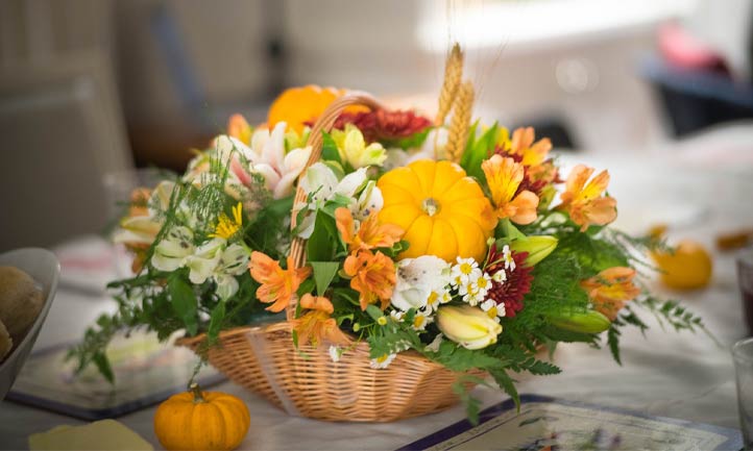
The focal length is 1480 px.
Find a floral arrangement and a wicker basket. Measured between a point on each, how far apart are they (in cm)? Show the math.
Floral arrangement: pixel (384, 245), depth ~ 101.1 cm
Wicker basket: pixel (315, 365), depth ~ 107.3 cm
Difference in the image plane ~ 10.1 cm
Depth difference = 107.3 - 101.1 = 6.2 cm
Total distance = sqrt(difference in the image plane**2 + depth difference**2) = sqrt(10.1**2 + 6.2**2) = 11.9 cm
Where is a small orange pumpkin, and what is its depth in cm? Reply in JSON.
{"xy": [437, 209], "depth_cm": 104.9}
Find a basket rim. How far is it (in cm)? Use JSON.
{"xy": [287, 325], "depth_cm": 103.6}
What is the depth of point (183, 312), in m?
1.099
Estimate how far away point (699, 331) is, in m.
1.346
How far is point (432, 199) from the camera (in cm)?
105.2
